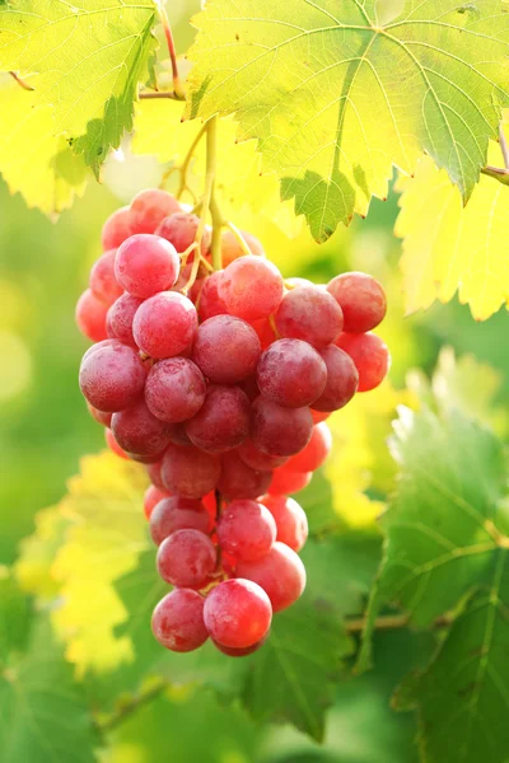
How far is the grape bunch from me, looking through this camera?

It's roughly 17.4 inches from the lens.

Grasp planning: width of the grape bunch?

I'd estimate 3.9 inches.

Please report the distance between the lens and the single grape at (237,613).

The depth is 17.5 inches.

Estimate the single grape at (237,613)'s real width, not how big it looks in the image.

The single grape at (237,613): about 0.9 inches.

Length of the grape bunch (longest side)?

Around 6.0 inches long.

